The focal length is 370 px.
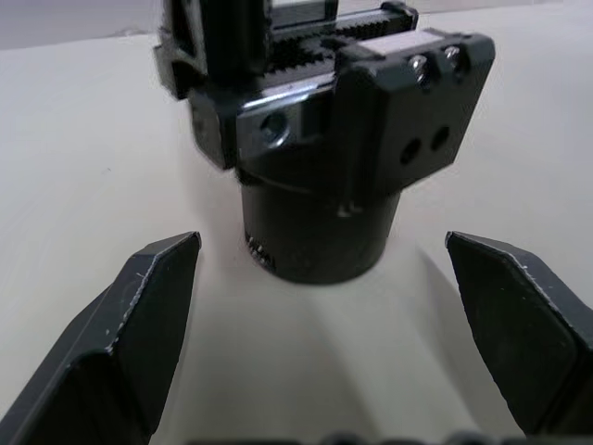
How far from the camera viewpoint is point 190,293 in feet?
0.32

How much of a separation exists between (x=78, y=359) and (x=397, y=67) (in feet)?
0.23

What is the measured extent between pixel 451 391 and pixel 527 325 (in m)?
0.03

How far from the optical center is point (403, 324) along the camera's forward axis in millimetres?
98

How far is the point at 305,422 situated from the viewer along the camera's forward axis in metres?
0.08

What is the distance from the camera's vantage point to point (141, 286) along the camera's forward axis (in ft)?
0.22

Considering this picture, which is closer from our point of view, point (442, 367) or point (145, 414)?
point (145, 414)

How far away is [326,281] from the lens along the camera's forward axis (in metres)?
0.11

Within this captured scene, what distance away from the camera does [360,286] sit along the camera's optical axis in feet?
0.35

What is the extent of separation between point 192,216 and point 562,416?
0.11m

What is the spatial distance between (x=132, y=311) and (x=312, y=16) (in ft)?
0.23

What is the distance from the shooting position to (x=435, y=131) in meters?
0.08

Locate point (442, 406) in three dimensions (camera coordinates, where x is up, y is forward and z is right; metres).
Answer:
(-0.042, 0.082, 0.033)

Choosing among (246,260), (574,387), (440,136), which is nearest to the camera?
(574,387)

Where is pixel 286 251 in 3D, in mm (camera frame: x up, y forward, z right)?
(-9, 105, -3)

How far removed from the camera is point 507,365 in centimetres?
7.4

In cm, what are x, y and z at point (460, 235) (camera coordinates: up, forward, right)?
(-0.4, 9.6, 4.3)

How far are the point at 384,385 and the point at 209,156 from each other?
0.214 ft

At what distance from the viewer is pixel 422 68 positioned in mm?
67

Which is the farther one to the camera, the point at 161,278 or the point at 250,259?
the point at 250,259

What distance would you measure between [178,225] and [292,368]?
60 mm

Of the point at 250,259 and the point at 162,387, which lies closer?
the point at 162,387

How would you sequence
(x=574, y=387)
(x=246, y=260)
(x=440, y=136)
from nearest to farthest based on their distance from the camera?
(x=574, y=387), (x=440, y=136), (x=246, y=260)
